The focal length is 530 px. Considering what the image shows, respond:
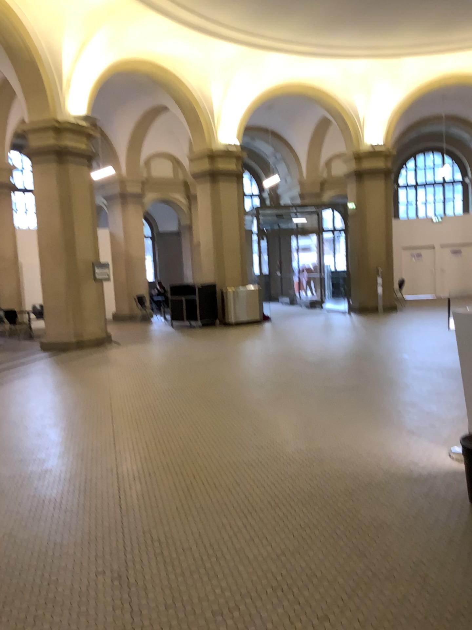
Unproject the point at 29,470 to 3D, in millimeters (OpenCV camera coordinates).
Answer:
(-1657, 1252, 4199)

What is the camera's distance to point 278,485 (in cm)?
368

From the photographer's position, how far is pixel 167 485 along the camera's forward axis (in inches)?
149

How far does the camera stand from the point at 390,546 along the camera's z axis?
2816 mm

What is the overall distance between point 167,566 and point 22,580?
29.2 inches

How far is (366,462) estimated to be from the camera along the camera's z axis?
400cm

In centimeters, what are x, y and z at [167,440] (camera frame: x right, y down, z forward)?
(-63, 114, 471)

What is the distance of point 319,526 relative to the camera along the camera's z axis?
10.1 ft

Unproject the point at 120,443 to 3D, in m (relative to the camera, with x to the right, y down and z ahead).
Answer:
(-1.04, 1.16, 4.70)

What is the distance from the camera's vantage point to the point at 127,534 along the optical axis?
3.12 metres

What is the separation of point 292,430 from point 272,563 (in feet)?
6.89

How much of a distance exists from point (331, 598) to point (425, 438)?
2.34 meters

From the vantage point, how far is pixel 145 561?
281 cm

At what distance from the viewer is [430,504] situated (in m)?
3.28

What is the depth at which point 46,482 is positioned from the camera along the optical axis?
395 cm
